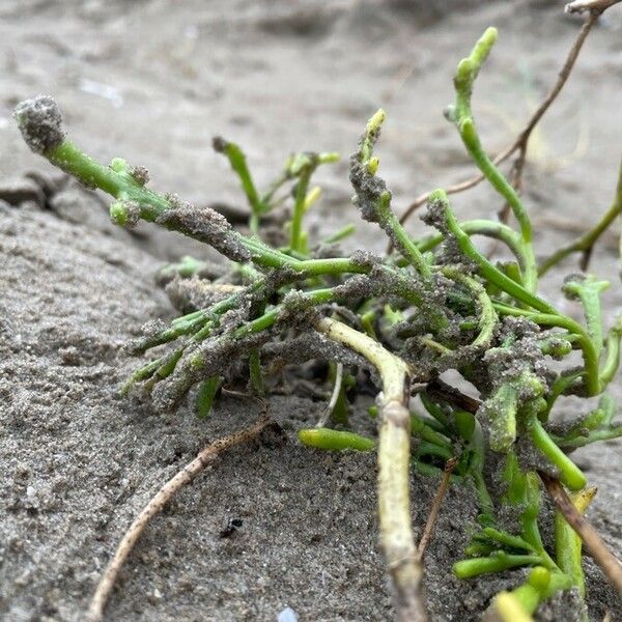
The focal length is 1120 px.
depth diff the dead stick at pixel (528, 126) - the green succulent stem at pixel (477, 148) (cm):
4
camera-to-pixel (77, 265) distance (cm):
23
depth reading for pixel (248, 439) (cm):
19
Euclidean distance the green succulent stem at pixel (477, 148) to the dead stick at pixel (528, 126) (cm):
4
